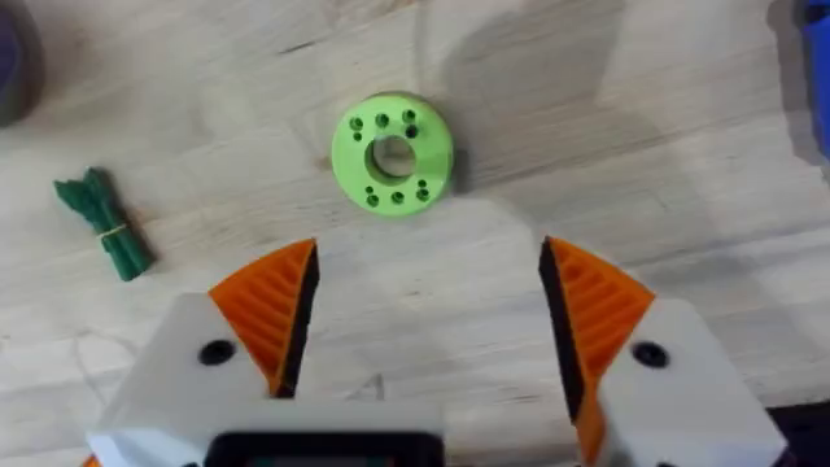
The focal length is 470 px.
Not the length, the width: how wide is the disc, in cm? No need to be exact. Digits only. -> 9
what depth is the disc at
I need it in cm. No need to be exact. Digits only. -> 34
